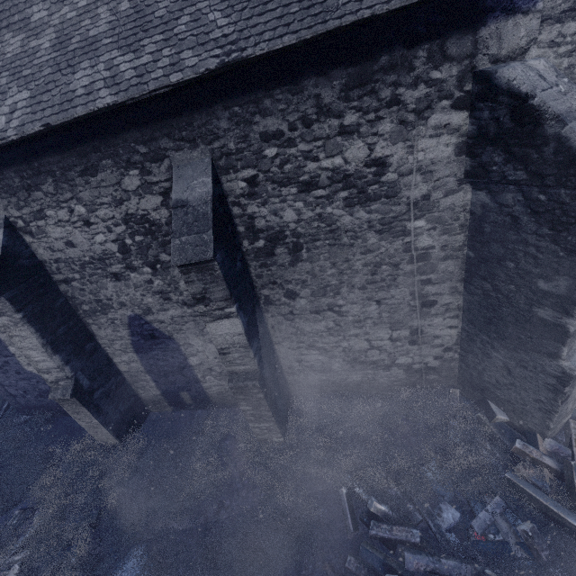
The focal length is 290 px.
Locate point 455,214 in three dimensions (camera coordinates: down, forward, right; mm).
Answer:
(-1135, 4457, 2598)

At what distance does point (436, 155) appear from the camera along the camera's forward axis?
407 centimetres

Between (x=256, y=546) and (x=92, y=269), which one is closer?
(x=256, y=546)

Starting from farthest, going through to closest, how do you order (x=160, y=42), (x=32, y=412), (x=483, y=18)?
(x=32, y=412)
(x=160, y=42)
(x=483, y=18)

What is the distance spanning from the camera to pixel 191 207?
431 cm

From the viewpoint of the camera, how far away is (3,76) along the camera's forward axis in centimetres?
440

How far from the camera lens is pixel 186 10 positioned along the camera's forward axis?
3.66 meters

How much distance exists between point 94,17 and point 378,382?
319 inches

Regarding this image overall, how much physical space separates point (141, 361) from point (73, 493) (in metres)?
3.04

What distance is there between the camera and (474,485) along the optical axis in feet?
16.0

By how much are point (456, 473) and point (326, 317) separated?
3493 millimetres

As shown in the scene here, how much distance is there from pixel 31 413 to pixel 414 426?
11.4 m

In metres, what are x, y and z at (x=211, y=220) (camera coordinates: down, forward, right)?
(-0.97, 4.16, -1.10)

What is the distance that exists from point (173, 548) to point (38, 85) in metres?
7.71

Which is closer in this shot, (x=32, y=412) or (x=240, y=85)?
(x=240, y=85)

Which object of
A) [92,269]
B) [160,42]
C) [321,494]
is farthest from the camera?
[92,269]

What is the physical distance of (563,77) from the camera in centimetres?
329

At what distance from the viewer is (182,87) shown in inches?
158

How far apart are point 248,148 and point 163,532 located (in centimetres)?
705

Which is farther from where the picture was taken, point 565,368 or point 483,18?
point 565,368

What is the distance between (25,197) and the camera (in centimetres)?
519

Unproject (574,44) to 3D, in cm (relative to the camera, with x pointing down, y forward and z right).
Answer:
(-424, 502, 500)

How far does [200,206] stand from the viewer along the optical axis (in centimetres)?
427
